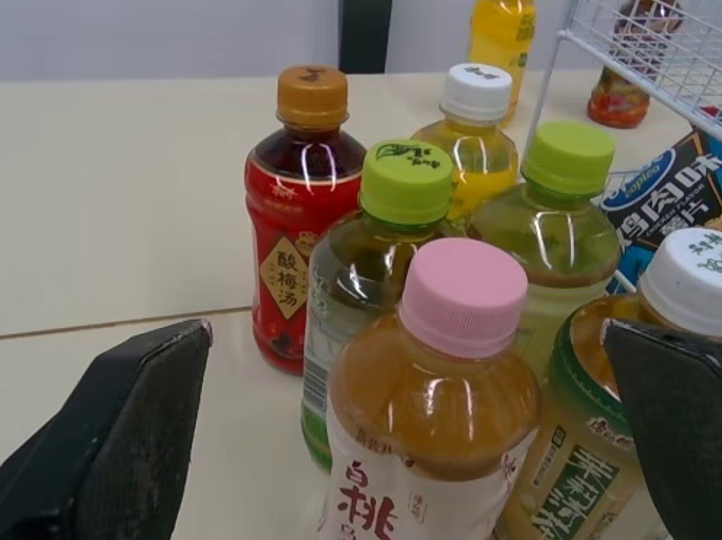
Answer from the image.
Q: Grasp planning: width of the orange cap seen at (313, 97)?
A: approximately 2.8cm
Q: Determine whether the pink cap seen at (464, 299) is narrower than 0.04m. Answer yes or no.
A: yes
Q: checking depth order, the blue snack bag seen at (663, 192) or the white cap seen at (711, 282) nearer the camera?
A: the white cap
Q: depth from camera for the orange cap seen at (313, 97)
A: approximately 23.1cm
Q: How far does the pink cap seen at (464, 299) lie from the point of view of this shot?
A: approximately 13.4cm
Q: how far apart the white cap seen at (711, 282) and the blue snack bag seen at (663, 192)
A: approximately 20.6cm
